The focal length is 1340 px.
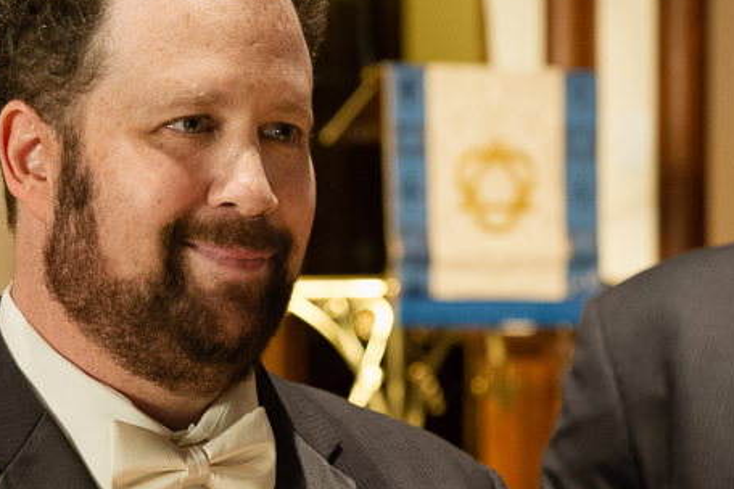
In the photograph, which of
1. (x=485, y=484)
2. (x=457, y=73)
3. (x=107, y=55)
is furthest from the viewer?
(x=457, y=73)

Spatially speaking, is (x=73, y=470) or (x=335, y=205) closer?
(x=73, y=470)

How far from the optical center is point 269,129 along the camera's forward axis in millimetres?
1289

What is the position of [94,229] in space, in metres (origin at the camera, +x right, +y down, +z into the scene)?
(-0.25, -0.01, 1.25)

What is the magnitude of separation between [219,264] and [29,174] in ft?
0.74

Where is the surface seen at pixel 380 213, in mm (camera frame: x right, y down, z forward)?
(68, -152, 6536)

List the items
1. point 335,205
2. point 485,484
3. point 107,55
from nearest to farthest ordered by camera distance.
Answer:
1. point 107,55
2. point 485,484
3. point 335,205

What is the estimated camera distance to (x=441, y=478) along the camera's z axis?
1.49 meters

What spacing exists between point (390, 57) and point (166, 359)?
599 centimetres

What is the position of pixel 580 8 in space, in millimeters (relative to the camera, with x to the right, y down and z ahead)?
(809, -893, 5077)

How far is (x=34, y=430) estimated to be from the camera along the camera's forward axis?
1.26 m

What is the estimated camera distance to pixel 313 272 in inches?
263

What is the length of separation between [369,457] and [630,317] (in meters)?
0.56

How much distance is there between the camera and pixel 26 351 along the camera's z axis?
1.32 m

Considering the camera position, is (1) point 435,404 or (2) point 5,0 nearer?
(2) point 5,0

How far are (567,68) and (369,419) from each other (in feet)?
11.9

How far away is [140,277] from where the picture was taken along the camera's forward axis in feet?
4.07

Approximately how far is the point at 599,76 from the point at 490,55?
0.45 meters

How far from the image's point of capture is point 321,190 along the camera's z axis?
6098 mm

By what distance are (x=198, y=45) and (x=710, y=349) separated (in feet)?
3.00

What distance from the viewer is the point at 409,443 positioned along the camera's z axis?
1535 millimetres

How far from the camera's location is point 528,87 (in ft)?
14.3
